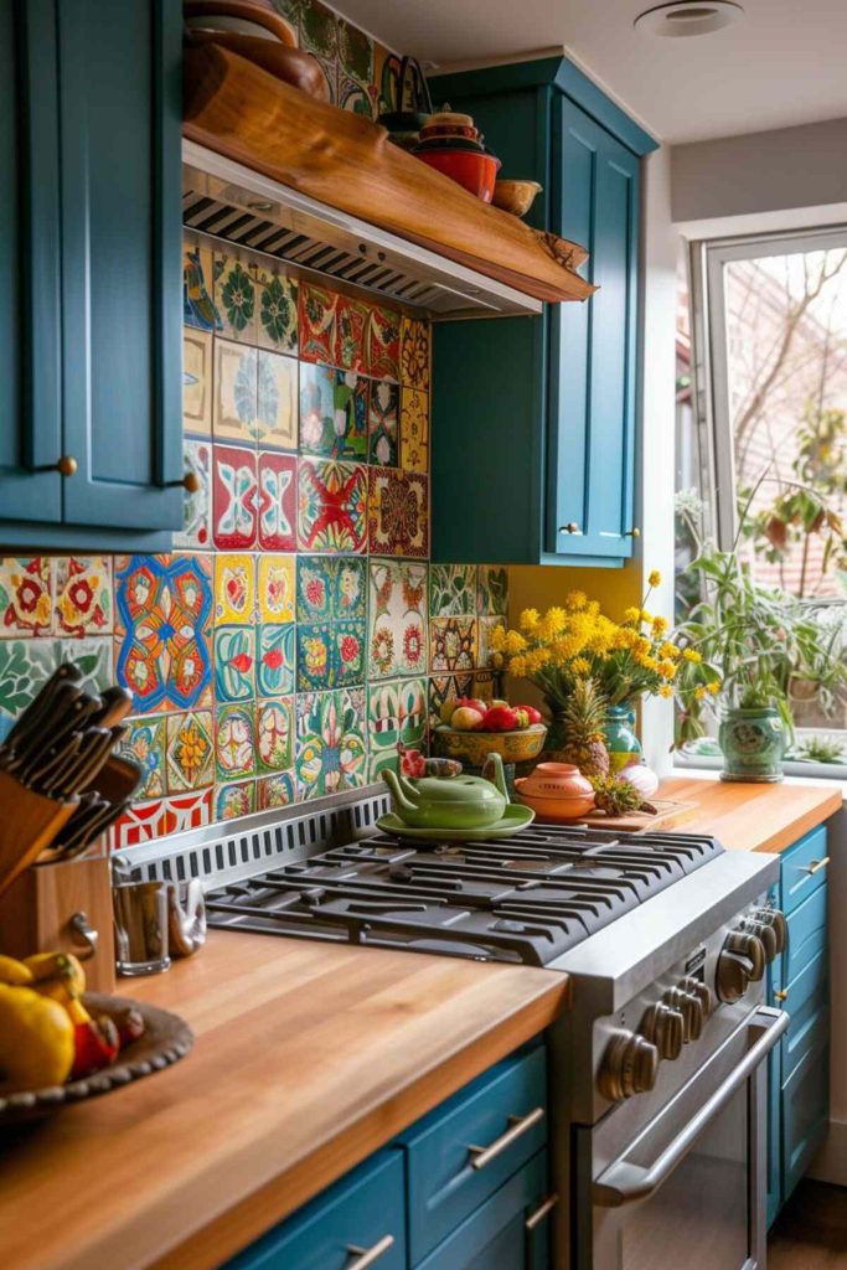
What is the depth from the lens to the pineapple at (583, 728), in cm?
295.3
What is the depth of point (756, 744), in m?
3.35
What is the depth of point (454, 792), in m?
2.37
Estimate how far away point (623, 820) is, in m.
2.72
